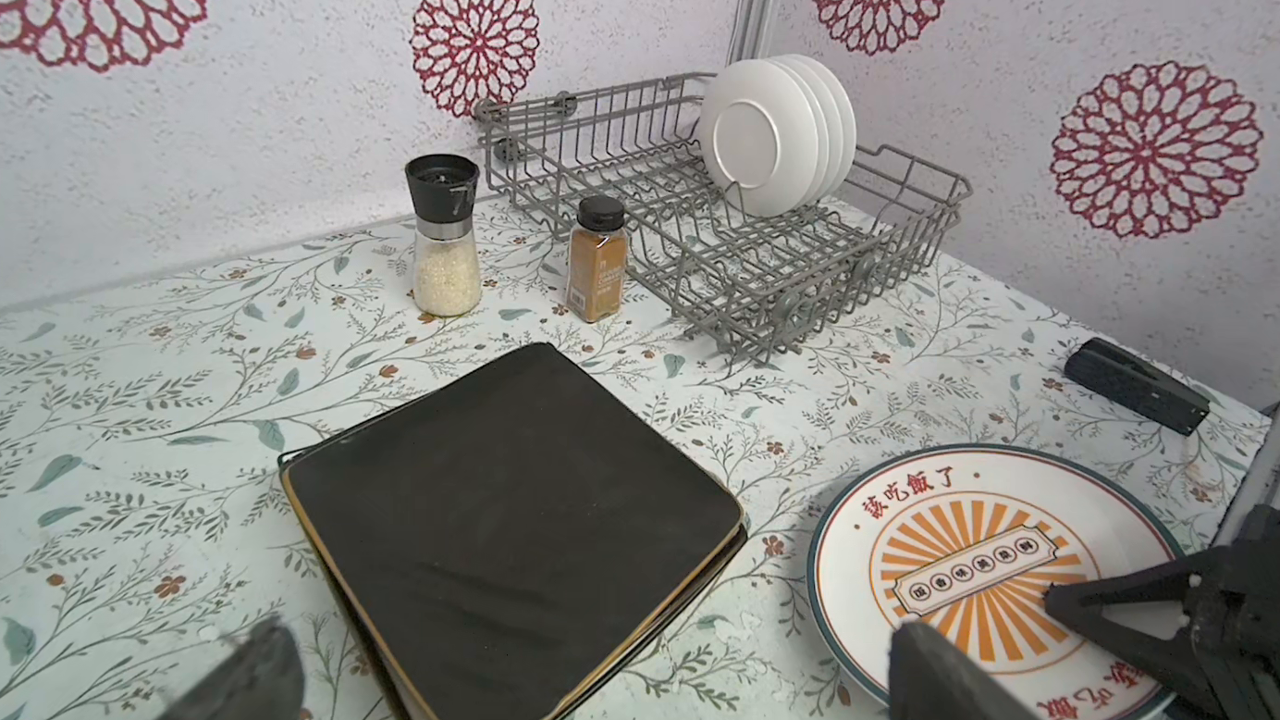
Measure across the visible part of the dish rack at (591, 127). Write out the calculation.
Real size: about 53.0 cm
Edge pixels: (479, 123), (892, 286)
Apparent size = sqrt((892 - 479)^2 + (286 - 123)^2) = 444 px
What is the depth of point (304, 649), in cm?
34.4
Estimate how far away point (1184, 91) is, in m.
0.622
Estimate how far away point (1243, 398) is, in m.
0.646
